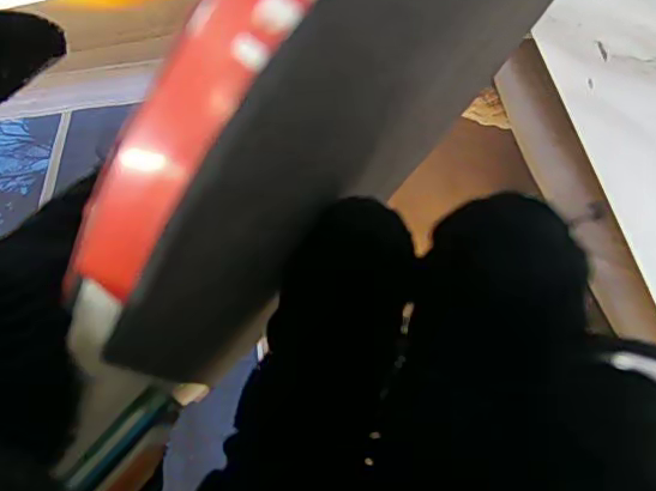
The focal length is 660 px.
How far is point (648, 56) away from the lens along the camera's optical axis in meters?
0.439

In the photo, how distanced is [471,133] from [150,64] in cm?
40.7

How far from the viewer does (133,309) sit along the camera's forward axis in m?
0.072

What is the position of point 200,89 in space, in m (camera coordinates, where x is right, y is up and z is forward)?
(-0.013, 0.016, 0.066)

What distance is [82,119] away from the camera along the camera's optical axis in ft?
2.488

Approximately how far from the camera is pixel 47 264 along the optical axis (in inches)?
2.77

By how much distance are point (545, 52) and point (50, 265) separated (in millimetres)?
559

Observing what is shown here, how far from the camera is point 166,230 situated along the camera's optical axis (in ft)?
0.226

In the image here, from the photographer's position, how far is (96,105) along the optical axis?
2.547 ft

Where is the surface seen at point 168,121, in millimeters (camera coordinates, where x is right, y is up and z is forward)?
(-17, 13, 67)

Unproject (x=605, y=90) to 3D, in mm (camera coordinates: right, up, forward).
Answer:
(176, 101, 494)

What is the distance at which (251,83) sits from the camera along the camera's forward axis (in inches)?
2.62

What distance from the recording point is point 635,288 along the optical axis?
0.531 metres

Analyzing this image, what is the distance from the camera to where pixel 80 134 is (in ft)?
2.423
